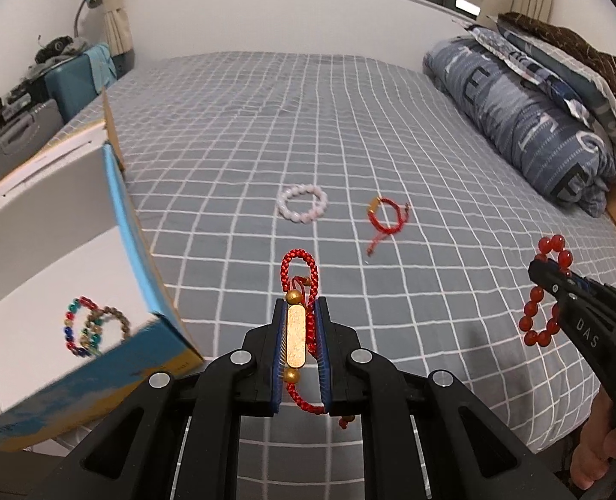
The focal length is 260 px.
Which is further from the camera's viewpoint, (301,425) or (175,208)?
(175,208)

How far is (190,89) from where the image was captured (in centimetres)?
69.7

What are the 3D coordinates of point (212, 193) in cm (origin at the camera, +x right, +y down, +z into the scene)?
(-13.5, -8.1, 35.3)

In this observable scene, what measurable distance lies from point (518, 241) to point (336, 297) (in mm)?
347

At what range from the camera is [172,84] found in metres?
0.723

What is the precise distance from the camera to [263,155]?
0.438 meters

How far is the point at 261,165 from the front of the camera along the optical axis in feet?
1.358

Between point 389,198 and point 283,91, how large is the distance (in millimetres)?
563

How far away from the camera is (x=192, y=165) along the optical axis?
0.399 meters

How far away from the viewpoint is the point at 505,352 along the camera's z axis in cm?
22.6

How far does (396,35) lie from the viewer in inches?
32.41

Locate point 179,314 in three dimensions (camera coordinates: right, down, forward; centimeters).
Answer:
(-12.8, 6.6, 23.7)

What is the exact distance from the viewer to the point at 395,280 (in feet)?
0.929

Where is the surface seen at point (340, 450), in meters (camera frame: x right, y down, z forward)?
(0.027, 0.159, 0.164)

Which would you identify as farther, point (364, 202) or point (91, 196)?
point (364, 202)

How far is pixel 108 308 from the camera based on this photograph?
0.208 metres

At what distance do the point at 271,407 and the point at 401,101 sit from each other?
938 millimetres

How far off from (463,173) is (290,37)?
93.6 cm

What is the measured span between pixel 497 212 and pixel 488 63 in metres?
0.650

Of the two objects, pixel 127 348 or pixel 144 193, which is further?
pixel 144 193

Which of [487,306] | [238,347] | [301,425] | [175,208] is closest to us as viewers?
[301,425]

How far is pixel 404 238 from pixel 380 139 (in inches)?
12.39

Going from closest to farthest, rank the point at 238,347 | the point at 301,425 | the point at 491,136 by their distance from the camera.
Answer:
the point at 301,425 < the point at 238,347 < the point at 491,136
